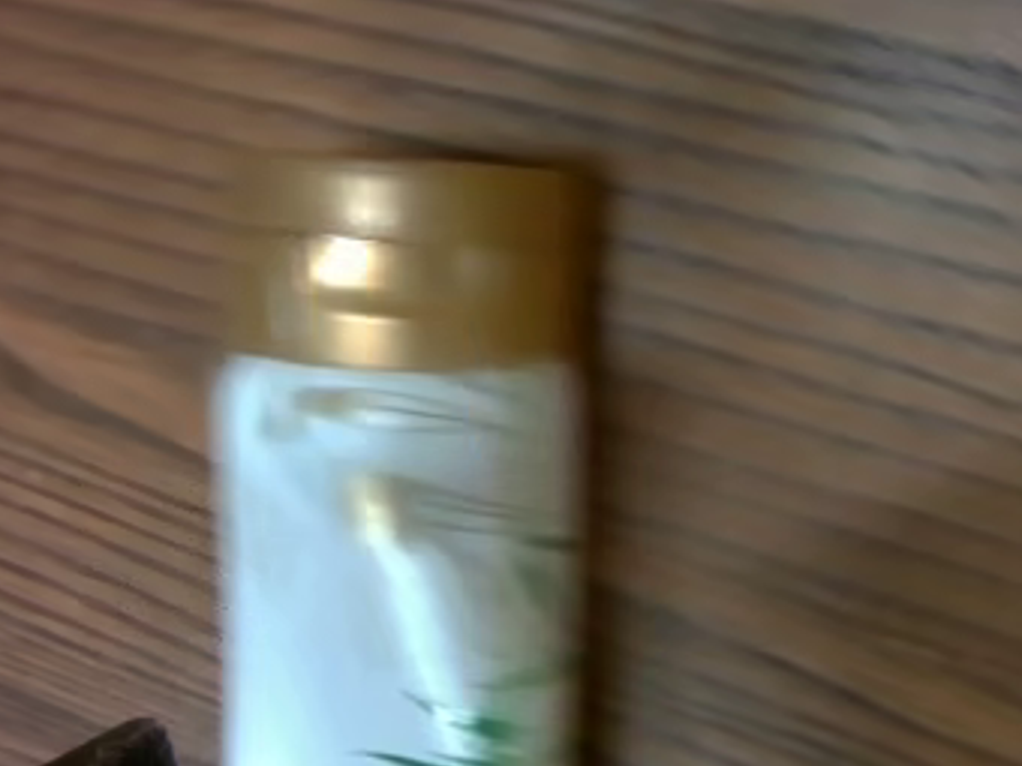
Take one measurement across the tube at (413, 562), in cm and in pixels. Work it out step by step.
Physical size ≈ 5.4 cm
Edge pixels: (219, 560), (571, 564)
Size in the image = sqrt((571 - 219)^2 + (564 - 560)^2) = 352 px
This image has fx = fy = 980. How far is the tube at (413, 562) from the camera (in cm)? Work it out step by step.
Depth = focal length * physical size / size in the image = 980 * 5.4 / 352 = 15.0 cm
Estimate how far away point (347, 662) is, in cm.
14.4
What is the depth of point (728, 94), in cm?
15.2
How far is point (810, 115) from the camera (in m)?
0.152
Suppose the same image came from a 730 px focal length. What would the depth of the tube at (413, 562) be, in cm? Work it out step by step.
Depth = focal length * physical size / size in the image = 730 * 5.4 / 352 = 11.2 cm
